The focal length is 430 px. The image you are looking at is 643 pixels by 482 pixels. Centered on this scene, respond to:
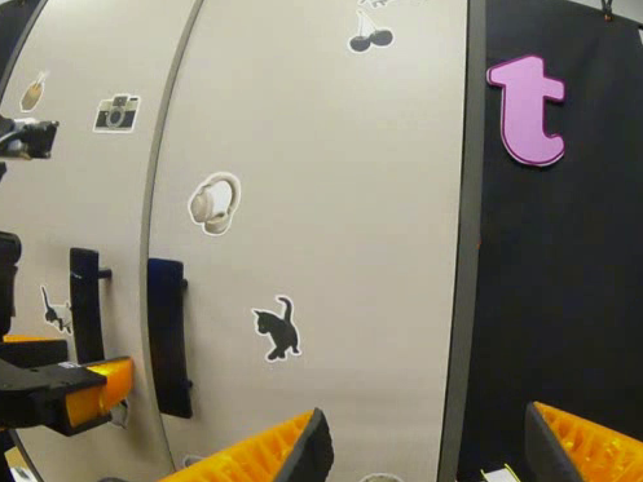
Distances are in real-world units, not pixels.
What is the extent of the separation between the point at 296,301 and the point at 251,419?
0.410 ft

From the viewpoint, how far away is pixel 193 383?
0.32 meters

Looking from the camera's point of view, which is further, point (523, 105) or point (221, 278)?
point (523, 105)

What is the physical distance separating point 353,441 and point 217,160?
28.4 centimetres

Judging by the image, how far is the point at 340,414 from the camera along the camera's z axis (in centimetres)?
31.3

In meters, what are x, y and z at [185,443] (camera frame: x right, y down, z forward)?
(-0.136, 0.208, 0.324)

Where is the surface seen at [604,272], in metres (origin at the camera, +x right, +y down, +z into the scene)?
(0.609, 0.086, 0.739)

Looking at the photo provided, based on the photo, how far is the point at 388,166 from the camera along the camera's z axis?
0.31 m

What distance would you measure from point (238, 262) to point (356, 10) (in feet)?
0.87

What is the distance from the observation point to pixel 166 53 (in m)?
0.33

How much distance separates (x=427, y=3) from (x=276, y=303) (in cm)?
32.5

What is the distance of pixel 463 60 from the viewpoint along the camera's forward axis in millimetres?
309

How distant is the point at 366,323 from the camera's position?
311mm

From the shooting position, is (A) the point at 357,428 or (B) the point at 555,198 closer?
(A) the point at 357,428

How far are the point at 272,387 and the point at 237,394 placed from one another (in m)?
0.03

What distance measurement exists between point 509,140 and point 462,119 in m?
0.55

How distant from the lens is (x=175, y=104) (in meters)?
0.33

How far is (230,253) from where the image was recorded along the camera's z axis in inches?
12.54

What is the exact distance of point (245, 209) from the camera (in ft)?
1.04

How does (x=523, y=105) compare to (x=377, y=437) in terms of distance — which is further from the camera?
(x=523, y=105)

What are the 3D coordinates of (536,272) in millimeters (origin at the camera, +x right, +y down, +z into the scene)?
(433, 77, 754)
